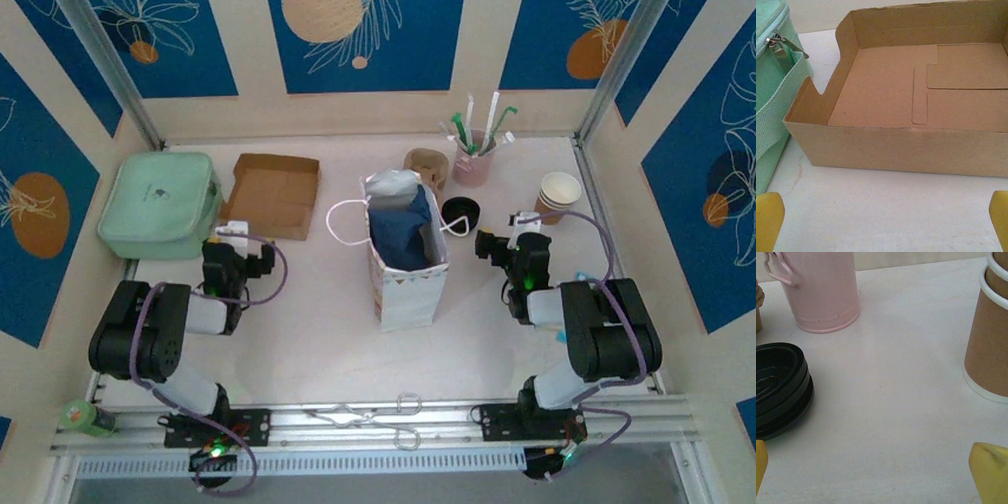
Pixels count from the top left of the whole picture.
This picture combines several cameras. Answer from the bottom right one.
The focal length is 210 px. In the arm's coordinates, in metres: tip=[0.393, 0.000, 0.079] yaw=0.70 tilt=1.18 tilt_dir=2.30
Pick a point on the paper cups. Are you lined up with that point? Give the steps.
Paper cups: pixel (1006, 336)
Going straight down, the gripper lands at: (875, 487)
Error right in the picture ≈ 0.088 m
Error up in the picture ≈ 0.071 m
Picture right, in the arm's axes = (cos(yaw), sin(yaw)) = (cos(0.70), sin(0.70)) = (0.765, 0.644)
Picture up, in the arm's axes = (-sin(yaw), cos(yaw)) = (-0.644, 0.765)
Move = error right × picture right + error up × picture up = 0.088 × (0.765, 0.644) + 0.071 × (-0.644, 0.765) = (0.022, 0.111) m
Goal = tip + move = (0.393, 0.000) + (0.022, 0.111) = (0.415, 0.111) m
Length of the move = √(0.022² + 0.111²) = 0.113 m
Lined up (within 0.02 m)? 0.113 ≥ 0.02, so no
